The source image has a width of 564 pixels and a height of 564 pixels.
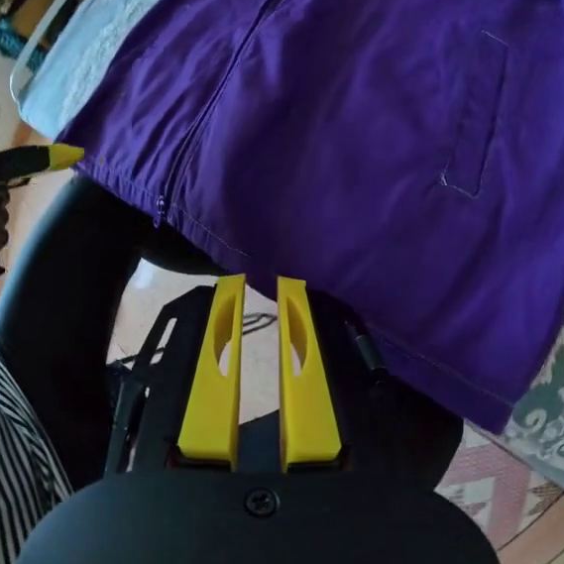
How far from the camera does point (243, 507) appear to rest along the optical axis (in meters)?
0.04

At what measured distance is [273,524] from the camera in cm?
4.0

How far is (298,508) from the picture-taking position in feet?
0.14

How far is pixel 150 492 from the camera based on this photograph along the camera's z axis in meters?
0.04

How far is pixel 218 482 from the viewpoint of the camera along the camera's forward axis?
0.150ft

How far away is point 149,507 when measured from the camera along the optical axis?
0.04 m
